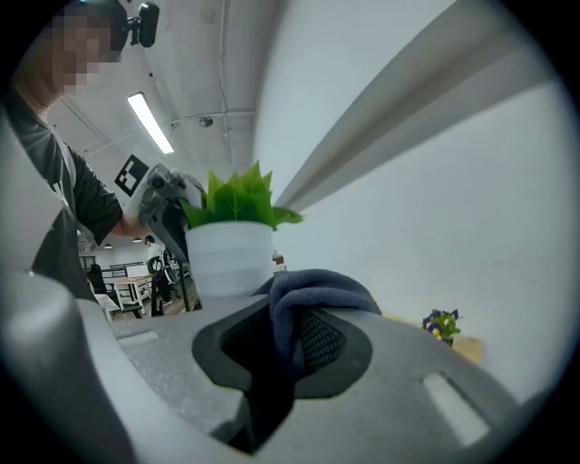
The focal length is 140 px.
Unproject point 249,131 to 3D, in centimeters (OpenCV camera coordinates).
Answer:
(-68.9, -176.0, 210.0)

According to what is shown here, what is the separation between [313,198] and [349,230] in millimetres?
385

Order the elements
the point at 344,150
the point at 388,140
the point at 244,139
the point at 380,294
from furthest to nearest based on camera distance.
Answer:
the point at 244,139 → the point at 344,150 → the point at 380,294 → the point at 388,140

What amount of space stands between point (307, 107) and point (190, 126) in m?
2.394

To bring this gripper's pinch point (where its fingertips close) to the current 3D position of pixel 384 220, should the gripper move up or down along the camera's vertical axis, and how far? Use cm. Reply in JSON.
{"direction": "up", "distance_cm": 8.9}

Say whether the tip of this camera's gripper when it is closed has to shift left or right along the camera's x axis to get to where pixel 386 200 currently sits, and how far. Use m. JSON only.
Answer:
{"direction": "right", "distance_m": 0.369}

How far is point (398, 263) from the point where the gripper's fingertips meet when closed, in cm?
52.3

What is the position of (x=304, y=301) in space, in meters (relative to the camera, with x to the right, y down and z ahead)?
(0.010, 0.044, 0.079)

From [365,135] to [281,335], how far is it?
661 millimetres

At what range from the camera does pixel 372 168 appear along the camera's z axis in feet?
1.505

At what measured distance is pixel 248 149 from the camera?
2.571 metres

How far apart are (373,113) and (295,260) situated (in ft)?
4.441

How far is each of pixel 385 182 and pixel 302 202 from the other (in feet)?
2.366

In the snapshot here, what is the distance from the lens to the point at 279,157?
967mm

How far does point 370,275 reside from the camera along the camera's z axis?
55.5 cm

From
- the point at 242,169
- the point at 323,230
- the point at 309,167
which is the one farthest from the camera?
the point at 242,169

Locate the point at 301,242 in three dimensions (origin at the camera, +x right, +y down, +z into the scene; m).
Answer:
(0.121, 0.114, 1.253)

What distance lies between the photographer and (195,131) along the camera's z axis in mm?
1838

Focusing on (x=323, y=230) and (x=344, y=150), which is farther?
(x=323, y=230)

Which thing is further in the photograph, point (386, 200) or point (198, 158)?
point (198, 158)

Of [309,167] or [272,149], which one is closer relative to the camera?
[309,167]

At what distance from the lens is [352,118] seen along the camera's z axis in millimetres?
359

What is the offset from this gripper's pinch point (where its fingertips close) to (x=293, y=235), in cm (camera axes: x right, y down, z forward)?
(5.9, 0.0, 131.3)

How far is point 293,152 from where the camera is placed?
73.8 cm

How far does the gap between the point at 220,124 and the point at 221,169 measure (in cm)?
124.2

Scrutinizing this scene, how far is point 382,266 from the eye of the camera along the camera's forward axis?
0.486 metres

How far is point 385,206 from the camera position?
444 mm
